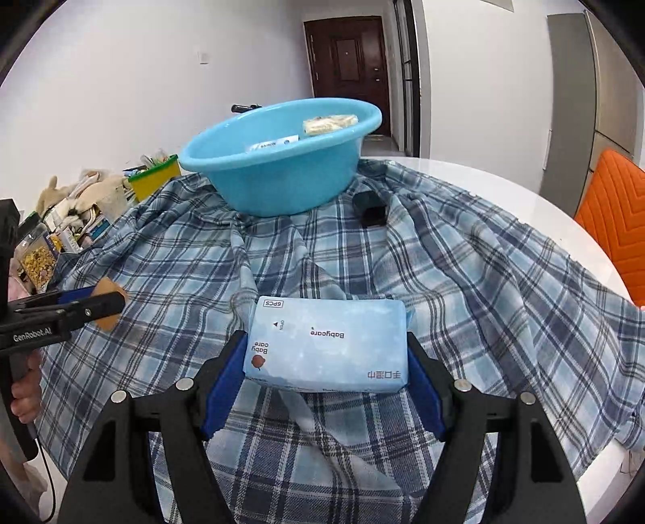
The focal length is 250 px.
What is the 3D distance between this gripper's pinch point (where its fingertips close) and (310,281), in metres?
0.085

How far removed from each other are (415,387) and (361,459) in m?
0.058

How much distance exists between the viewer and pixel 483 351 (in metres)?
0.151

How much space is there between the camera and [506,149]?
1.160 metres

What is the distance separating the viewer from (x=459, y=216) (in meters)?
0.252

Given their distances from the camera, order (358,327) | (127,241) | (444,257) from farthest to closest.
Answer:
(127,241) > (444,257) > (358,327)

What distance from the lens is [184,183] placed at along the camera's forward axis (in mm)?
436

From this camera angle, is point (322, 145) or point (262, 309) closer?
point (262, 309)

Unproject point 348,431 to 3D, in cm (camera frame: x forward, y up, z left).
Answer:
(12.9, -9.9, -1.7)

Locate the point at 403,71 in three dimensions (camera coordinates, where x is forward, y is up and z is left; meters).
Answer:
(2.085, 2.336, -0.966)

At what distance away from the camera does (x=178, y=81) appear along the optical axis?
2.616ft

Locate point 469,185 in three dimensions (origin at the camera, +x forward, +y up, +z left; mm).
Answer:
(379, 156, -273)

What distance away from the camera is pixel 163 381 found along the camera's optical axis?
6.35 inches

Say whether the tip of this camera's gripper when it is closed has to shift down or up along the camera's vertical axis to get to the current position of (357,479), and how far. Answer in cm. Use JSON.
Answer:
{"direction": "down", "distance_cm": 7.2}

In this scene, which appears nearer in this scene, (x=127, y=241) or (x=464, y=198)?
(x=127, y=241)

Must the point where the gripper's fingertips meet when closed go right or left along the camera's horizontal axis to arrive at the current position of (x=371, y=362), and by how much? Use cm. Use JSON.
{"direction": "right", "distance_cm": 2.0}

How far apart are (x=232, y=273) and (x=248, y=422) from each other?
15.9 cm

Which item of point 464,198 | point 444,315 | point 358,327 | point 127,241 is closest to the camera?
point 358,327

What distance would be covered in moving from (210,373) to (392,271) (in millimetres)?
174

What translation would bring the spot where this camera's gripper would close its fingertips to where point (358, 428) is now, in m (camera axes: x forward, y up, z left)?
(0.001, -0.061, -0.022)

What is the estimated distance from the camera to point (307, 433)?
4.39 inches

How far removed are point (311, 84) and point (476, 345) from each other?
426.1 centimetres

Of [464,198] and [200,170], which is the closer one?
[200,170]

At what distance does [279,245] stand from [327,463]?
0.226m

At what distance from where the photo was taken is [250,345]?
0.348 feet

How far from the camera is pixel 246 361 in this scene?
10.2 centimetres

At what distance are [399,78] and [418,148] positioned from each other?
1132 millimetres
